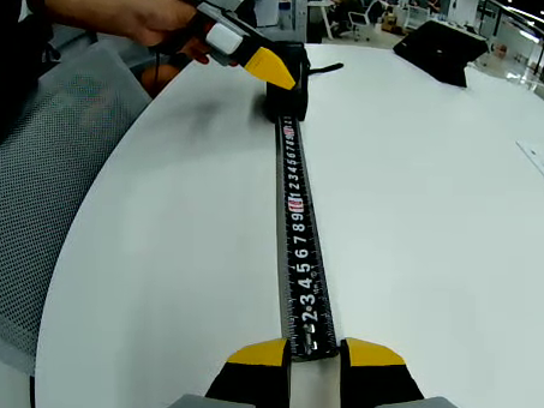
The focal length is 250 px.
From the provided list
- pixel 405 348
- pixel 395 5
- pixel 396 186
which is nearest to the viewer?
pixel 405 348

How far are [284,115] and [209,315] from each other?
20.8 cm

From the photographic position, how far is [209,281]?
0.512ft

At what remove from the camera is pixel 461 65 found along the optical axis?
0.350 metres

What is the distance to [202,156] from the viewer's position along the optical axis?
0.806 feet

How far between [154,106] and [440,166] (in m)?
0.410

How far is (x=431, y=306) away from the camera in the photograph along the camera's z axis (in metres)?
0.126

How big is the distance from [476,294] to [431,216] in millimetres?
73

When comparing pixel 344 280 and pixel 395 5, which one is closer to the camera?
pixel 344 280

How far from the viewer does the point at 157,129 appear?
30.3cm

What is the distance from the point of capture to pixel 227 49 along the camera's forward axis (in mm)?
189

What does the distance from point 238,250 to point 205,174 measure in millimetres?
89

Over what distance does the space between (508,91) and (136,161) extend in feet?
2.768

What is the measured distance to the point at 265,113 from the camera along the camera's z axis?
0.967 feet

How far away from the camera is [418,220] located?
0.562ft

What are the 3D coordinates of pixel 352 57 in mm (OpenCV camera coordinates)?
(160, -324, 466)

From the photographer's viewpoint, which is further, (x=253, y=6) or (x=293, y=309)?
(x=253, y=6)

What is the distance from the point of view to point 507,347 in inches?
3.63

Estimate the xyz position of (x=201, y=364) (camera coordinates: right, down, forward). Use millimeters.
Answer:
(-44, 89, 121)

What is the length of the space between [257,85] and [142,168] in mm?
215

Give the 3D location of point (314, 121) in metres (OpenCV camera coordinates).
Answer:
(0.045, -0.093, 0.272)

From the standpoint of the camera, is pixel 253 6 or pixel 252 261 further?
pixel 253 6

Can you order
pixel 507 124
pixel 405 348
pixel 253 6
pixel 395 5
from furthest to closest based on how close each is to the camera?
pixel 395 5 → pixel 253 6 → pixel 507 124 → pixel 405 348
